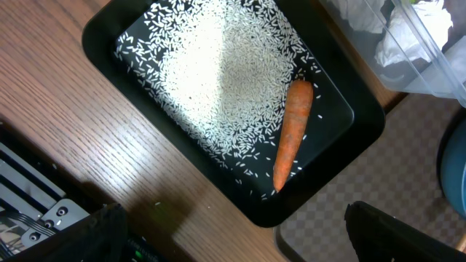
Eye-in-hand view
The carrot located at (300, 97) left of the gripper? No
How should I move, left or right, to get my gripper in line with the black tray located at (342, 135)? Right
What's the along-axis gap between the gripper tips and the black tray? A rough figure will do. 19 cm
